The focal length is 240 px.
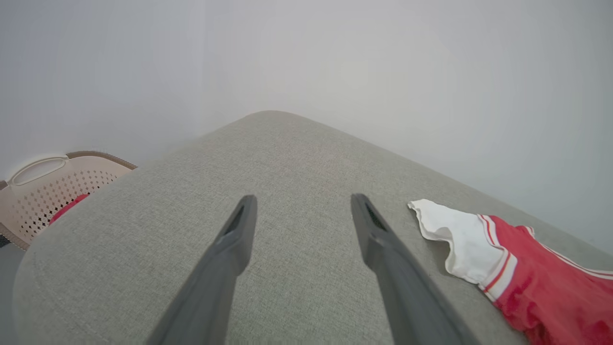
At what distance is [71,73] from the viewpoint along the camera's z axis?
44.5 cm

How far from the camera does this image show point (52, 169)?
474 millimetres

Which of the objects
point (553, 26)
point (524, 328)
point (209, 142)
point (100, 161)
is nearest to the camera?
point (524, 328)

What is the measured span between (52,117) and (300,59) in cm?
54.6

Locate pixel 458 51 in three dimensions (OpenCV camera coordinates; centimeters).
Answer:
(32.8, -24.4, 49.9)

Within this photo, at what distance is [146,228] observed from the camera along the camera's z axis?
0.739ft

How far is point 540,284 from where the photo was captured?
22.3cm

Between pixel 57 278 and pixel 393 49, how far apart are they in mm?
640

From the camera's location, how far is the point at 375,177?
14.20 inches

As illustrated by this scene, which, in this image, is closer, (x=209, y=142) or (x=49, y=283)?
(x=49, y=283)

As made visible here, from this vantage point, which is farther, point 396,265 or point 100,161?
point 100,161

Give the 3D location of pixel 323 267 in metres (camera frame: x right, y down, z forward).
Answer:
(0.018, 0.100, 0.228)

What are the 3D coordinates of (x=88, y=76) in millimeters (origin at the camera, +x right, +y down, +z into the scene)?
(-459, -186, 477)

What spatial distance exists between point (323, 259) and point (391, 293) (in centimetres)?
17.7

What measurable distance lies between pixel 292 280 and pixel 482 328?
0.597 ft

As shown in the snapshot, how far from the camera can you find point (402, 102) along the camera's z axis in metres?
0.581

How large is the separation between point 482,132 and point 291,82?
0.494 m

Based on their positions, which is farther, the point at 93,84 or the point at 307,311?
the point at 93,84

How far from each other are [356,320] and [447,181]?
29.9 centimetres

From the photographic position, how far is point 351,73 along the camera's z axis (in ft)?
1.913

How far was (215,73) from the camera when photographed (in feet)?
2.297

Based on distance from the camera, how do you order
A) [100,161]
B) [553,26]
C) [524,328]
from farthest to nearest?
[100,161] → [553,26] → [524,328]

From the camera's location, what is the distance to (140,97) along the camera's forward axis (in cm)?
61.3
